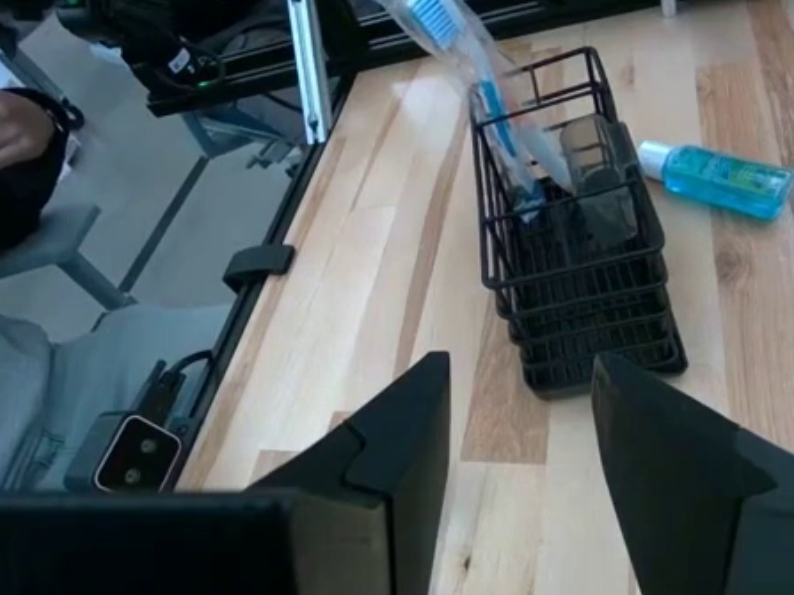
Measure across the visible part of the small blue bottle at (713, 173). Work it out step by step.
True size ≈ 3.1 cm
Opposite edges: (707, 203), (718, 153)
Size in the image = √((718 − 707)² + (203 − 153)²) = 51 px
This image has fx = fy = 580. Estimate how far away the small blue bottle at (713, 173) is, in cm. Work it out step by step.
Distance from the camera = focal length × true size ÷ size in the image = 580 × 3.1 ÷ 51 = 35.3 cm
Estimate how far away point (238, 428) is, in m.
0.363
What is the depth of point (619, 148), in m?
0.271
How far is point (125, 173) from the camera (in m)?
2.479
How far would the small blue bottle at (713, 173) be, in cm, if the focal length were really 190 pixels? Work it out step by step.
Distance from the camera = focal length × true size ÷ size in the image = 190 × 3.1 ÷ 51 = 11.5 cm
